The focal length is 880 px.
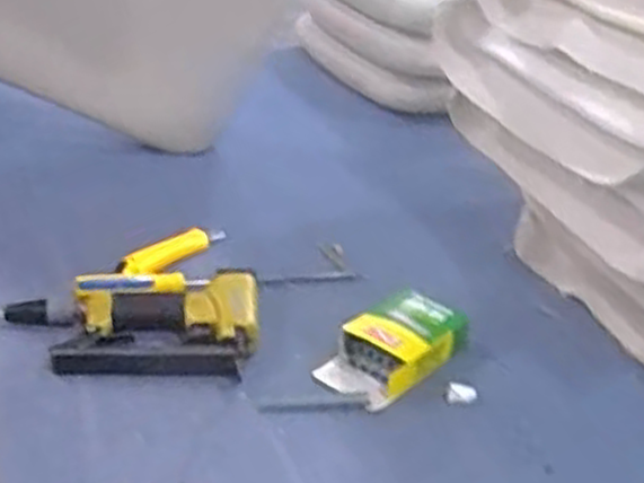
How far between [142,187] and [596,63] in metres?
0.702

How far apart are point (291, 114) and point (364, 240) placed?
1.151 feet

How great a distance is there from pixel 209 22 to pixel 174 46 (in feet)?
0.229

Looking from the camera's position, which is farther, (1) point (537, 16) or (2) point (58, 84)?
(2) point (58, 84)

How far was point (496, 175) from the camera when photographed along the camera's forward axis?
1347mm

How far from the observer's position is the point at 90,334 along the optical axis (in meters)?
0.861

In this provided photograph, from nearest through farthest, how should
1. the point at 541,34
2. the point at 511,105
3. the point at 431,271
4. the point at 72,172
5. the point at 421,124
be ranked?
the point at 541,34, the point at 511,105, the point at 431,271, the point at 72,172, the point at 421,124

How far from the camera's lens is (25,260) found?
125.0 centimetres

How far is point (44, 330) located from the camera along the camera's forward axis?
88.4 centimetres

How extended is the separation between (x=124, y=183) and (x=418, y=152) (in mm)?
451

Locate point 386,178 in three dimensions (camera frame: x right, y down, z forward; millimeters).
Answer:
(89, -91, 1285)

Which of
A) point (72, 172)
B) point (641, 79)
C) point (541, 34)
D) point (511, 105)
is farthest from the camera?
point (72, 172)

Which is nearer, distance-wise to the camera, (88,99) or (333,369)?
(333,369)

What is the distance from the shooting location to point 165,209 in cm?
129.7

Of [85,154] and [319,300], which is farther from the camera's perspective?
[85,154]

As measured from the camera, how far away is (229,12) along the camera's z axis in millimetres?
1384

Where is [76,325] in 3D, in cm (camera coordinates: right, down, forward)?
(-25.0, 8.7, 87.9)

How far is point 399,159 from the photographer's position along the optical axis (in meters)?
1.343

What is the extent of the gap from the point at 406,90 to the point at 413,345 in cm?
69.1

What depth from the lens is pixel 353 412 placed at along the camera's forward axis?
0.840m

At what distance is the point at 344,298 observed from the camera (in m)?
1.019

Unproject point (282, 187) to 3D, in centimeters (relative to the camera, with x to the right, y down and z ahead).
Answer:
(-5.8, -7.9, 129.2)

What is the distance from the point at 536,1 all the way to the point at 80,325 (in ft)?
1.894
